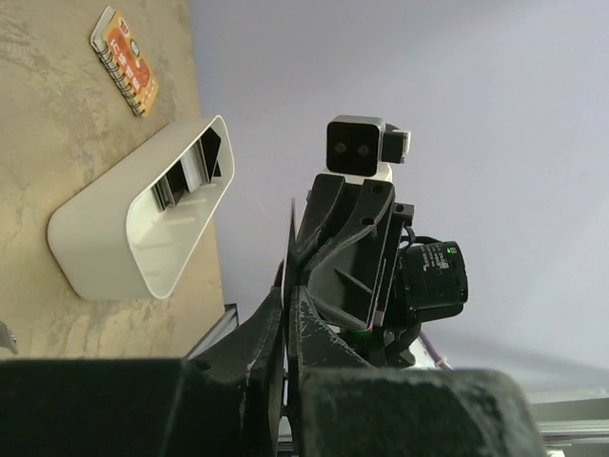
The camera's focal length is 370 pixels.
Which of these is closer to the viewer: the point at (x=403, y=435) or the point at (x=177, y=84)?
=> The point at (x=403, y=435)
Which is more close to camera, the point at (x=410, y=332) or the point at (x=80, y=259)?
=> The point at (x=80, y=259)
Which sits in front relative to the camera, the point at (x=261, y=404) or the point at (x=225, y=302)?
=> The point at (x=261, y=404)
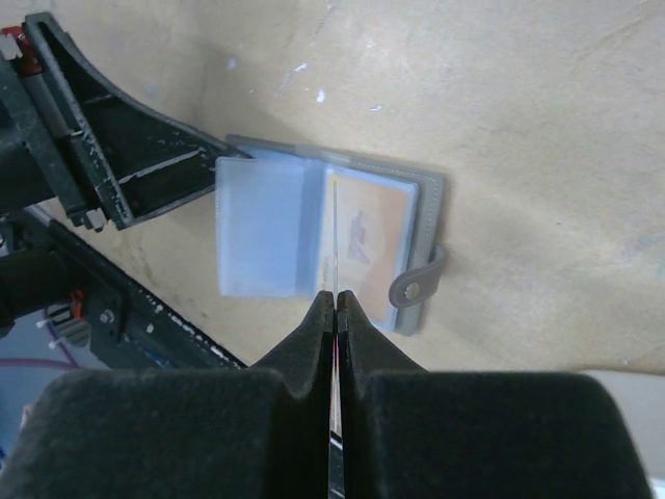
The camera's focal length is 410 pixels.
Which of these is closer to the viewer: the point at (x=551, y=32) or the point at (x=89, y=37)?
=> The point at (x=551, y=32)
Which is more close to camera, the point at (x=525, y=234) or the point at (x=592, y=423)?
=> The point at (x=592, y=423)
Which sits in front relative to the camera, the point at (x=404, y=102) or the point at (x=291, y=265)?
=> The point at (x=404, y=102)
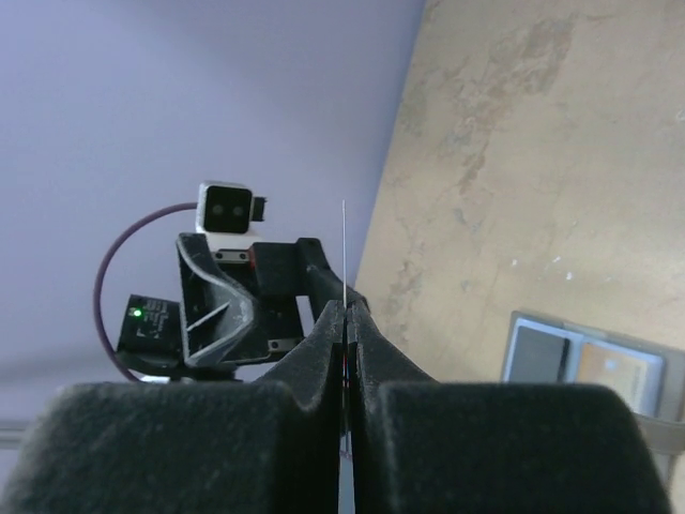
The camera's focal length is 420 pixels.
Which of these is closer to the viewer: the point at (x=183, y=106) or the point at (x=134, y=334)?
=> The point at (x=134, y=334)
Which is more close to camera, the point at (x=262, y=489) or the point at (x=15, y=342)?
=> The point at (x=262, y=489)
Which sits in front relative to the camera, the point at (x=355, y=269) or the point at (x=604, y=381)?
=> The point at (x=604, y=381)
